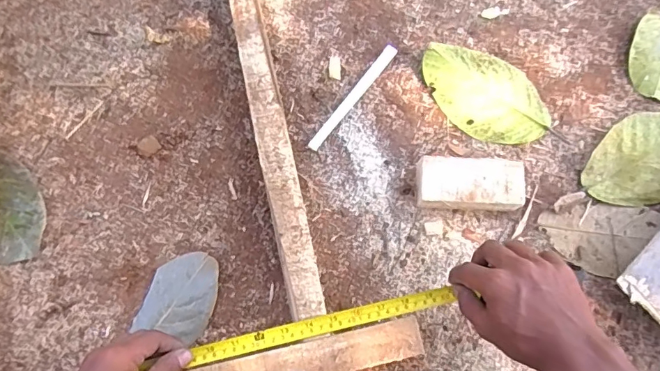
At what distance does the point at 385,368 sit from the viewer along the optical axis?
0.503 m

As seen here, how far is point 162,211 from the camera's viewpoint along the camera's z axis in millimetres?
568

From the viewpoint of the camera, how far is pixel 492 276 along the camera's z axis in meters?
0.397

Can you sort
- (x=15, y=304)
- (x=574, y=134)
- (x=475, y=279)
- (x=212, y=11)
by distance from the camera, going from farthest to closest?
(x=212, y=11), (x=574, y=134), (x=15, y=304), (x=475, y=279)

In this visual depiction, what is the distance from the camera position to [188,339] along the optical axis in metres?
0.517

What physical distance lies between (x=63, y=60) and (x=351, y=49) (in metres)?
0.396

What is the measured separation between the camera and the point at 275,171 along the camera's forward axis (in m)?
0.522

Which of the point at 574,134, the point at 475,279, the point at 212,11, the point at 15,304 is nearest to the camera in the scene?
the point at 475,279

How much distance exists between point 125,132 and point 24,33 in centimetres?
21.9

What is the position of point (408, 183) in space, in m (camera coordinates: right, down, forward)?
(0.099, -0.003, 0.576)

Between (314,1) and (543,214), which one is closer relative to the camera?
(543,214)

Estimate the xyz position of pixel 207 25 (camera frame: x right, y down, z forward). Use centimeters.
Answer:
(-17.3, -22.6, 65.4)

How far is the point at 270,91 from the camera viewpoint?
0.555m

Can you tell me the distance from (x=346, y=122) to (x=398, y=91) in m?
0.085

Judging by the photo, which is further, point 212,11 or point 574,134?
point 212,11

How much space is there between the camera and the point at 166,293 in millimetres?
532

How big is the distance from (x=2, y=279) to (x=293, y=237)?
345 millimetres

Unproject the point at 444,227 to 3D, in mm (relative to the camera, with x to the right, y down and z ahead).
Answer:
(140, 51, 558)

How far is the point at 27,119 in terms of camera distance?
0.610 m

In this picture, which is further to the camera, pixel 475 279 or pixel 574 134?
pixel 574 134

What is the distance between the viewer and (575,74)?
0.626m

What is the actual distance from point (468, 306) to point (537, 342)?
7.3 cm

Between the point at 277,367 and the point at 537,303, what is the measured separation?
24.9cm
